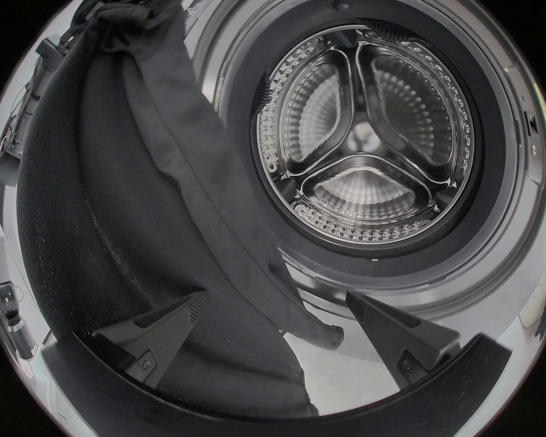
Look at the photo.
The scene depth at the surface at (x=323, y=131) is 13.8 inches.
The steel drum at (x=364, y=143) is at a depth of 11.8 inches.
Of the surface at (x=294, y=188) and the surface at (x=254, y=120), the one with the larger depth is the surface at (x=294, y=188).
Along the camera's viewing axis, the surface at (x=370, y=165) is 12.8 inches out.
